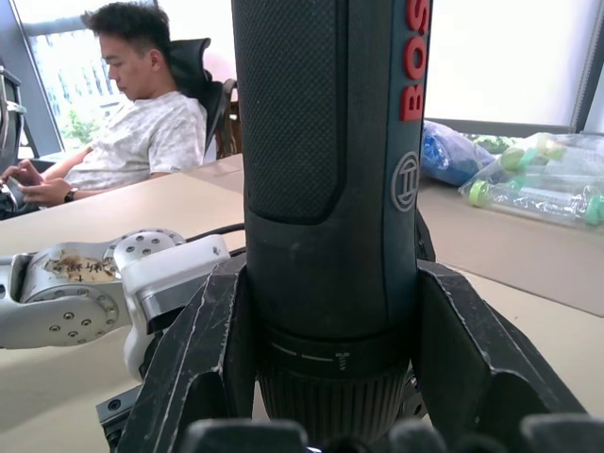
Operator: Say the depth of the spot at <248, 262>. In millimetres, please. Reply in plain English.
Robot: Seen from the camera, the spot at <248, 262> lies at a depth of 80 mm.
Operator: Say the depth of the spot at <545, 289>. In millimetres, please. Reply in plain English.
Robot: Seen from the camera, the spot at <545, 289> lies at a depth of 337 mm.
Operator: Say the depth of the spot at <391, 345>. In millimetres, please. Reply in plain English.
Robot: Seen from the camera, the spot at <391, 345> lies at a depth of 76 mm.
